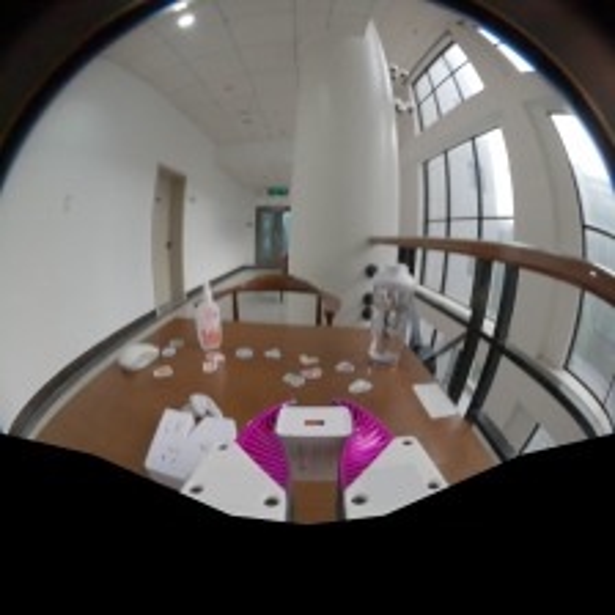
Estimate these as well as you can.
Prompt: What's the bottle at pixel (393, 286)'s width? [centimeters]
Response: 7.7 cm.

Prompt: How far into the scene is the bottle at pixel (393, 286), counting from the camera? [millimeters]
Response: 427 mm.

